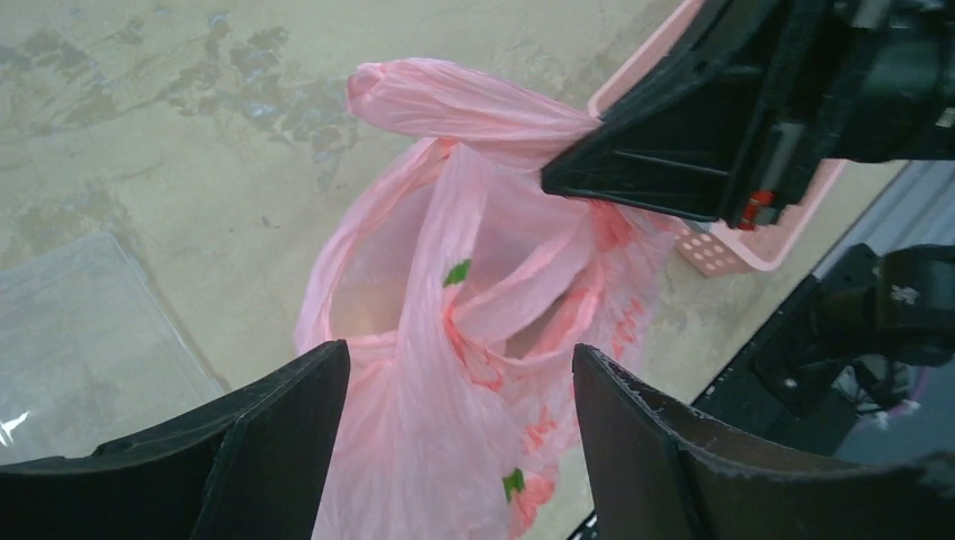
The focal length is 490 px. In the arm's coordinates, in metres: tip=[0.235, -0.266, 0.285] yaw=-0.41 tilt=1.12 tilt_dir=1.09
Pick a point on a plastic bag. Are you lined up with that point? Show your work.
Plastic bag: pixel (443, 306)
Spot straight below the gripper: (441, 371)
Error right in the image ~ -0.001 m
Error up in the image ~ 0.027 m
Image right, in the arm's axes = (cos(yaw), sin(yaw)) = (cos(-0.41), sin(-0.41)) = (0.917, -0.399)
Image up, in the arm's axes = (-sin(yaw), cos(yaw)) = (0.399, 0.917)
Move = error right * image right + error up * image up = -0.001 * (0.917, -0.399) + 0.027 * (0.399, 0.917) = (0.010, 0.025) m
Goal = tip + move = (0.235, -0.266) + (0.010, 0.025) = (0.245, -0.241) m
Distance to move = sqrt(0.010**2 + 0.025**2) = 0.027 m
Lined up (within 0.02 m)? 0.027 >= 0.02, so no
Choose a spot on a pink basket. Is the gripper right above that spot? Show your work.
Pink basket: pixel (724, 252)
Spot straight below the gripper: (441, 371)
Error right in the image ~ 0.252 m
Error up in the image ~ 0.114 m
Image right, in the arm's axes = (cos(yaw), sin(yaw)) = (cos(-0.41), sin(-0.41)) = (0.917, -0.399)
Image up, in the arm's axes = (-sin(yaw), cos(yaw)) = (0.399, 0.917)
Move = error right * image right + error up * image up = 0.252 * (0.917, -0.399) + 0.114 * (0.399, 0.917) = (0.277, 0.004) m
Goal = tip + move = (0.235, -0.266) + (0.277, 0.004) = (0.512, -0.262) m
Distance to move = sqrt(0.277**2 + 0.004**2) = 0.277 m
Lined up (within 0.02 m)? 0.277 >= 0.02, so no
